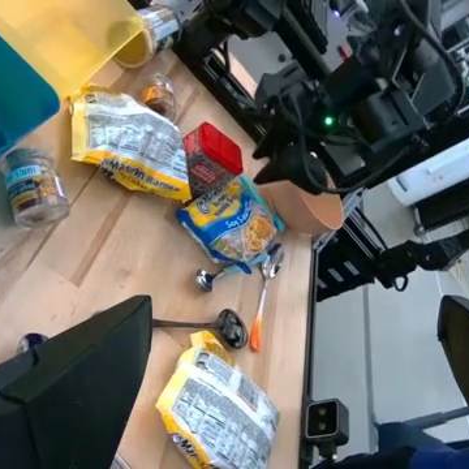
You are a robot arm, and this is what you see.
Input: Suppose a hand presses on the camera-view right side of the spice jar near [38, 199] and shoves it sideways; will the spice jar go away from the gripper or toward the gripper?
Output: away from the gripper
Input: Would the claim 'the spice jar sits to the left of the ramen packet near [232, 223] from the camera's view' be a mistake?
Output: no
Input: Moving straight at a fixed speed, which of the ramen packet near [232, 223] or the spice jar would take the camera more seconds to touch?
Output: the ramen packet
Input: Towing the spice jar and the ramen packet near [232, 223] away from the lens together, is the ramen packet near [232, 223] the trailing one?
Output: no
